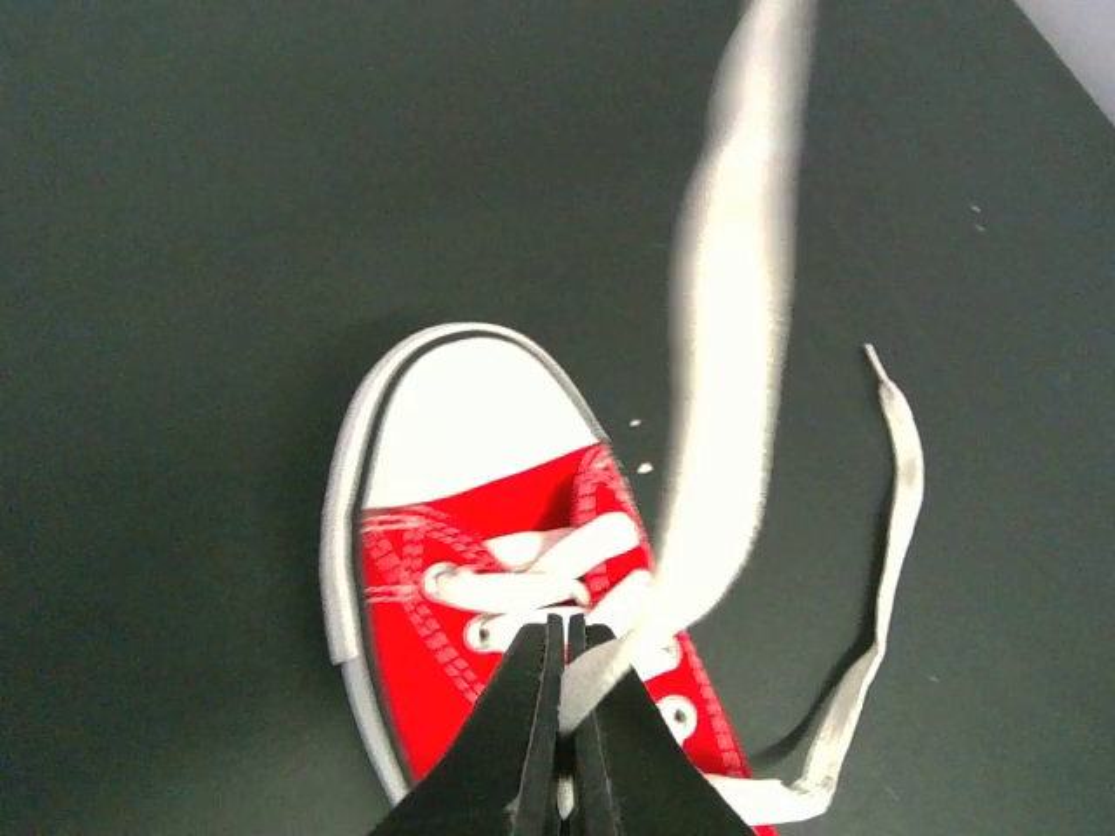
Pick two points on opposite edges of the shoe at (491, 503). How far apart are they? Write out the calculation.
Real size ≈ 9.0 cm
Edge pixels: (326, 626), (598, 425)
Apparent size = sqrt((598 - 326)^2 + (626 - 425)^2) = 338 px
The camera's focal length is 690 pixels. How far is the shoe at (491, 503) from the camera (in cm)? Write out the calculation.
Depth = focal length * real size / apparent size = 690 * 9.0 / 338 = 18.4 cm
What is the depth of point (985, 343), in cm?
34.4
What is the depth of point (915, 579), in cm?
27.1
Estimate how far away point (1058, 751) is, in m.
0.265
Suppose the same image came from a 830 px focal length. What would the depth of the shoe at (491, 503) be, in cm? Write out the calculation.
Depth = focal length * real size / apparent size = 830 * 9.0 / 338 = 22.1 cm
